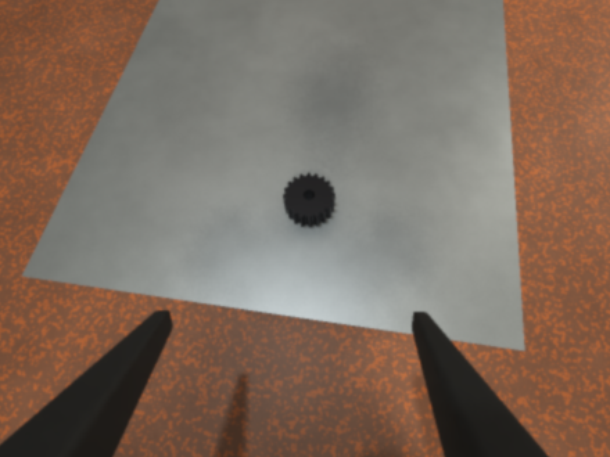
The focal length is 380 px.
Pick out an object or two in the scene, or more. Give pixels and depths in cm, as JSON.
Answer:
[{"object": "gear", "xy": [309, 208], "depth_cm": 21.2}]

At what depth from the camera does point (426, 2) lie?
300 mm

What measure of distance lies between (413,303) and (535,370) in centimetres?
6.6

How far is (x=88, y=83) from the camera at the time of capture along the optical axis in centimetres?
28.1

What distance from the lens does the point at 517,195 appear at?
22.3 cm

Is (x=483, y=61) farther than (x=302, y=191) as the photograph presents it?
Yes

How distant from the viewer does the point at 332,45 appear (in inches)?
11.21

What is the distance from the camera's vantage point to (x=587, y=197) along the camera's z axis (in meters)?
0.22

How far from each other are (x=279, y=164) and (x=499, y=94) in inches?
6.20

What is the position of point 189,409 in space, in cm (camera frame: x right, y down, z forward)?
(-5.5, 8.6, 18.4)

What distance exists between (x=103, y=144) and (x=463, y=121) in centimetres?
23.5

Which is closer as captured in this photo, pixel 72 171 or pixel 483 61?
pixel 72 171

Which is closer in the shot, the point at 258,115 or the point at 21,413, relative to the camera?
the point at 21,413

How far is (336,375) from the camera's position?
18.6cm

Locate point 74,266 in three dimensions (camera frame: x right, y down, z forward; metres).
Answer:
(-0.128, 0.021, 0.219)

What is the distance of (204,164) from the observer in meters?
0.24

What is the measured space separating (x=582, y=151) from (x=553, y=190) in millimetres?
38

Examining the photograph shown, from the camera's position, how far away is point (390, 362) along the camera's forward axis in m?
0.19
